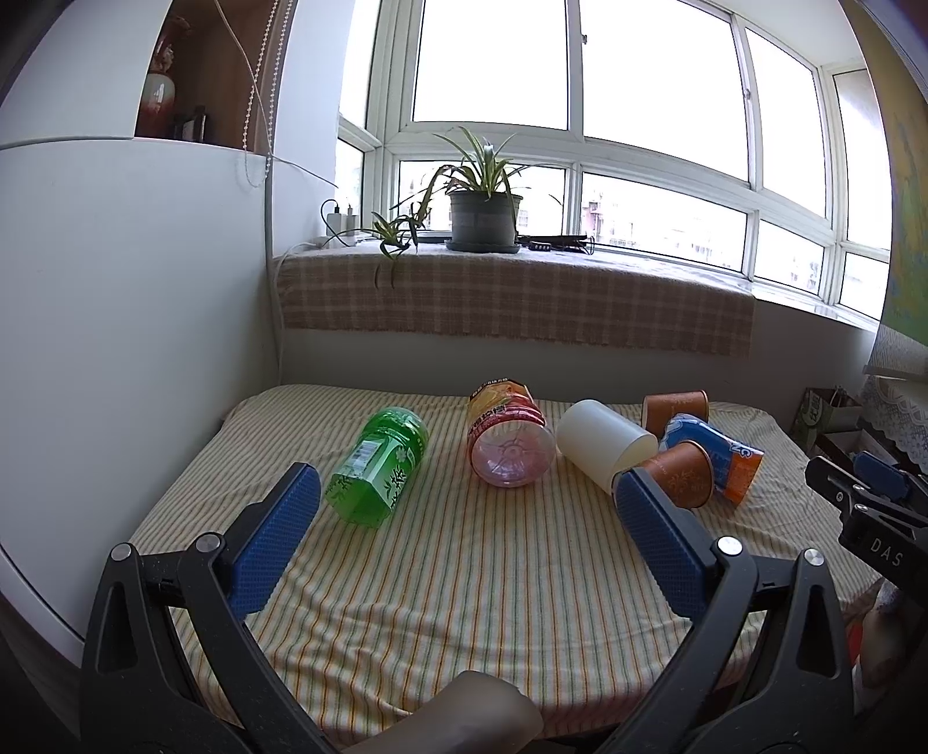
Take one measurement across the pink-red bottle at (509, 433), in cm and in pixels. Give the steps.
Real size ≈ 8.0 cm
Edge pixels: (466, 433), (553, 433)
Size in pixels = 553 - 466 = 87 px
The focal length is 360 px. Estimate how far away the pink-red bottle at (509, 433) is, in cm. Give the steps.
Depth = focal length * real size / size in pixels = 360 * 8.0 / 87 = 33.1 cm
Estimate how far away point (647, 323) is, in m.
0.568
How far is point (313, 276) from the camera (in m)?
0.567
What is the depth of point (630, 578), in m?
0.230
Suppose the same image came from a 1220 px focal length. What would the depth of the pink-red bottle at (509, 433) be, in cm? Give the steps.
Depth = focal length * real size / size in pixels = 1220 * 8.0 / 87 = 112.2 cm
